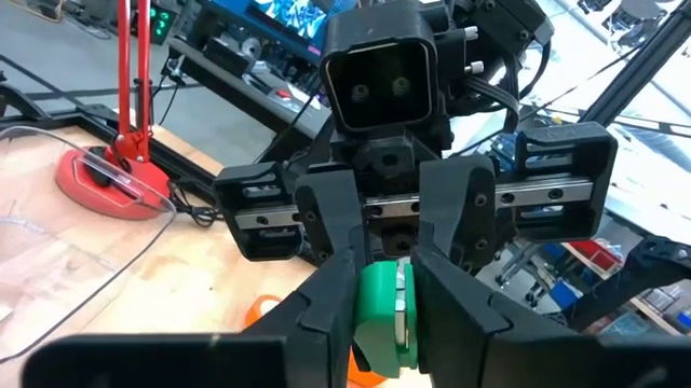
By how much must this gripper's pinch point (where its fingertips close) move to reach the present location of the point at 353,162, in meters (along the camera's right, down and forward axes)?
(-0.007, -0.036, 0.064)

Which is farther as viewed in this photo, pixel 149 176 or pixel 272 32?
pixel 272 32

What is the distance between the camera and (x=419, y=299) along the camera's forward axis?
0.309 ft

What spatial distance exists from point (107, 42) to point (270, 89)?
3.575m

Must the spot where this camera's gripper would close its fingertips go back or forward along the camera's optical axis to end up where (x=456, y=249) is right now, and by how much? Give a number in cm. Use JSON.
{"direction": "forward", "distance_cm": 3.6}

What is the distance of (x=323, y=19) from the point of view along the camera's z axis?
4.021 feet

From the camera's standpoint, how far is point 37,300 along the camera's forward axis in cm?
31.7

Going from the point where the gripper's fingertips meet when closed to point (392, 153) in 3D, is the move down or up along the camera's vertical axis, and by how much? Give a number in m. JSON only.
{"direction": "up", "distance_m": 0.040}

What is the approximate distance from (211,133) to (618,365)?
10.453 feet

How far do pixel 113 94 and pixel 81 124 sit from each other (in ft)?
8.517

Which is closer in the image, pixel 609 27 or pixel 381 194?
pixel 381 194

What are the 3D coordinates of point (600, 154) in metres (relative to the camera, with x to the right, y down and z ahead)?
(0.109, -0.018, 0.149)

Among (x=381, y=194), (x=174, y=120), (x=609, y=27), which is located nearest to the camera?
(x=381, y=194)

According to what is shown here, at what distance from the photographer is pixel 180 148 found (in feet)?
2.327

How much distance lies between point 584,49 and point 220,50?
146.97 inches

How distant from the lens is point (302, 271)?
2.034 feet

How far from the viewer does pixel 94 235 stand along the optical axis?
41.4 centimetres

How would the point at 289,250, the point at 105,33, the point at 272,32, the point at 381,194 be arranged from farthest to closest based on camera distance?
the point at 105,33, the point at 272,32, the point at 289,250, the point at 381,194

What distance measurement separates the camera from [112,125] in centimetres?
60.1

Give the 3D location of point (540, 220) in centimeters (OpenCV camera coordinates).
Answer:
(9.6, 1.2, 17.4)

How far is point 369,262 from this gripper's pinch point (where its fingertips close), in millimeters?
28

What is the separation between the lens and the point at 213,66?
89.1 cm

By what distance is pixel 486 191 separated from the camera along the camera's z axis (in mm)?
146

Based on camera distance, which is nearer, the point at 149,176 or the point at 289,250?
the point at 289,250

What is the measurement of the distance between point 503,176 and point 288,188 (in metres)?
0.108

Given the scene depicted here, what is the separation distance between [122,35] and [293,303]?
0.521 metres

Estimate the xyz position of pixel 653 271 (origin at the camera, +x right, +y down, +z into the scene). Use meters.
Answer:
(0.717, 0.173, 0.812)
